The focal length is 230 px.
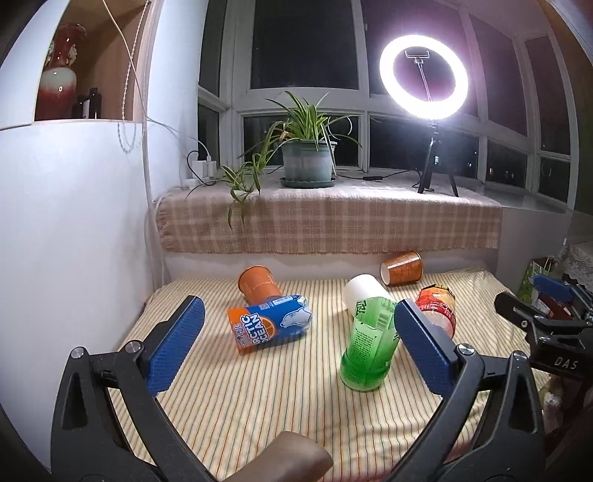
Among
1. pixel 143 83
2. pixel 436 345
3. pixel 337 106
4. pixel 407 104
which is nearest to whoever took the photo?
pixel 436 345

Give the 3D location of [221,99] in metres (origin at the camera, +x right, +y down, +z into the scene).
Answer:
(-0.359, -0.635, 0.908)

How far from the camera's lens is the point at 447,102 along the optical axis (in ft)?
1.410

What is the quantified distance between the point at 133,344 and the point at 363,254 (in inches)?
18.88

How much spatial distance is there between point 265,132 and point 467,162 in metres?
1.279

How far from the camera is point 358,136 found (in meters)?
1.093

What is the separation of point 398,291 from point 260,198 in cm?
35.1

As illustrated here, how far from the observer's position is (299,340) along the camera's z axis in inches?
13.00

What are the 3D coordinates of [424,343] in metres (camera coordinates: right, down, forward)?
(0.050, 0.043, 0.072)

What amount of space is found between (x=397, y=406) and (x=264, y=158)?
0.466 metres

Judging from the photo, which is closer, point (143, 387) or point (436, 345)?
point (143, 387)

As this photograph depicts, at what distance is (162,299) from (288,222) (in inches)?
12.70

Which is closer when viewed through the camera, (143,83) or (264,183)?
(143,83)

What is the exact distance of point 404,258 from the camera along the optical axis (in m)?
0.457

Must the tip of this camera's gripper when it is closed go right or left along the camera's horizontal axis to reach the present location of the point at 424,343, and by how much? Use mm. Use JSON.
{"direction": "right", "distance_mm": 50}

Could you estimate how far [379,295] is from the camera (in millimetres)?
329

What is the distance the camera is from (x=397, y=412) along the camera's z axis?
0.627 ft

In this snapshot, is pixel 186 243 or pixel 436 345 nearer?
pixel 436 345

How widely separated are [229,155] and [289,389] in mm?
1076

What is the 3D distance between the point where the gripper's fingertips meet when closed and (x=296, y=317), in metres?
0.205

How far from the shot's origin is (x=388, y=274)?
44.8 cm

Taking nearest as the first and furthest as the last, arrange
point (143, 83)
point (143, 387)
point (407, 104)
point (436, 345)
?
point (143, 387), point (436, 345), point (143, 83), point (407, 104)

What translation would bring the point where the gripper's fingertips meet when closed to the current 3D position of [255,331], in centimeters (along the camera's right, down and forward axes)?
(-5.8, 10.1, 16.4)

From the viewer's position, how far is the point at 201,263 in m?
0.507

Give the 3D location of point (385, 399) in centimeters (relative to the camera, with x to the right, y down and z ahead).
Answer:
(11.0, 20.7, 21.5)

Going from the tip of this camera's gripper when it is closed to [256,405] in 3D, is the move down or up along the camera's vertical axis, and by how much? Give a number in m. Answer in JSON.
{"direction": "down", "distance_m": 0.174}

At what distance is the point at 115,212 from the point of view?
13.41 inches
